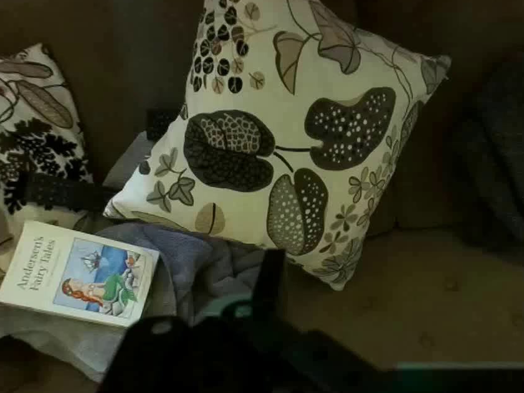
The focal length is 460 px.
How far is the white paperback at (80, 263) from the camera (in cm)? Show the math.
Real span ≈ 12.6 cm
Opposite edges: (67, 316), (88, 234)
Span in pixels = √((88 − 67)² + (316 − 234)²) = 85 px
Depth = focal length × real span / span in pixels = 460 × 12.6 / 85 = 68.2 cm
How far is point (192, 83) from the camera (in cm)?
62.2
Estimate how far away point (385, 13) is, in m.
0.793
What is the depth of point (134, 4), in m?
0.744
